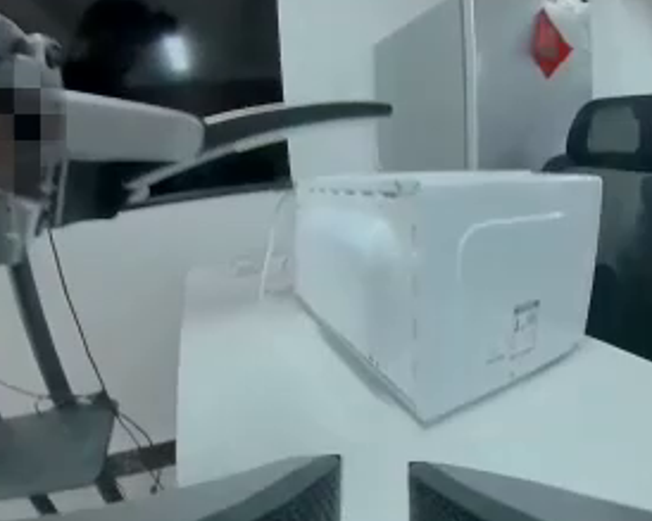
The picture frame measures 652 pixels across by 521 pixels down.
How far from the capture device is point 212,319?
2.371 ft

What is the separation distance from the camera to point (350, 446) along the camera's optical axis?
0.342 m

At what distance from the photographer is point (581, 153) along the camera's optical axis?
0.707m

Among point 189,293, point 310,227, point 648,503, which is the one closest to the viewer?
point 648,503

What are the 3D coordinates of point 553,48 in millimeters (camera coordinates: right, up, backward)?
(598, 597, -789)

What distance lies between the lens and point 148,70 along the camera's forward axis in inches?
19.40

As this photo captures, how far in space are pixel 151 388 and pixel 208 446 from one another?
96.7 centimetres

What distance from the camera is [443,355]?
1.066 ft

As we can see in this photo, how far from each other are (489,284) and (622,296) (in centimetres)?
60.8

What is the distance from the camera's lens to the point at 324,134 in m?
1.225

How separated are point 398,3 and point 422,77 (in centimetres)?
51.6

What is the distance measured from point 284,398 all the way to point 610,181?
0.820m

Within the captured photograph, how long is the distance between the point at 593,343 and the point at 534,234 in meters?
0.260

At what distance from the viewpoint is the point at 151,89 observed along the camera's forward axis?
0.500 m

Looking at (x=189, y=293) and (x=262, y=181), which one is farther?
(x=189, y=293)

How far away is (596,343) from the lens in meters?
0.436

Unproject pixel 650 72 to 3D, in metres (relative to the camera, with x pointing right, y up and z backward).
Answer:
(2.302, 1.449, -1.836)

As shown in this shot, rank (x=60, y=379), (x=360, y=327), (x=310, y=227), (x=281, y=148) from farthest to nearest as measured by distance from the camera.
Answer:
1. (x=60, y=379)
2. (x=281, y=148)
3. (x=310, y=227)
4. (x=360, y=327)

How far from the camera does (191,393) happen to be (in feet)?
1.532

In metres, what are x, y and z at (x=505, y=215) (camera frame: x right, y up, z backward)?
(0.170, 0.046, -0.315)

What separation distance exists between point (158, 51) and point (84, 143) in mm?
443

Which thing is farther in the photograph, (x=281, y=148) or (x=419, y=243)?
(x=281, y=148)

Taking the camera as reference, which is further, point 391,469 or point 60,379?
point 60,379
